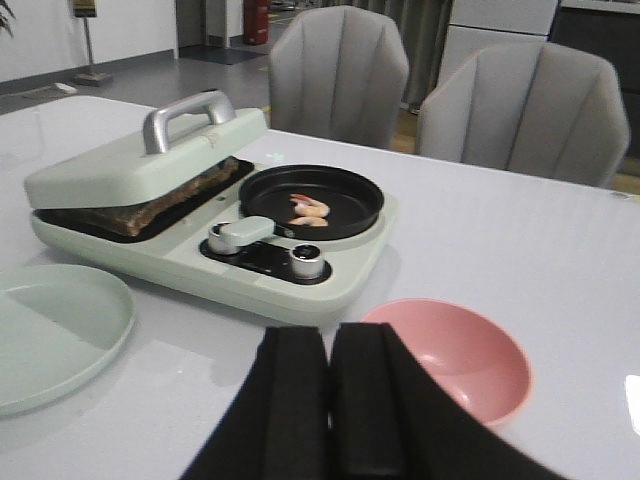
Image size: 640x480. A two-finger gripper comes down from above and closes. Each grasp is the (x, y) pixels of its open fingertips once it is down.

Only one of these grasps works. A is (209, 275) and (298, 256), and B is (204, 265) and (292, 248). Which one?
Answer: B

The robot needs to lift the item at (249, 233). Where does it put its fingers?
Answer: [[213, 269], [275, 234]]

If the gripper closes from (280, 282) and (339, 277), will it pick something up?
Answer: No

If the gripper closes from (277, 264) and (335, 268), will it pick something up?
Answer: Yes

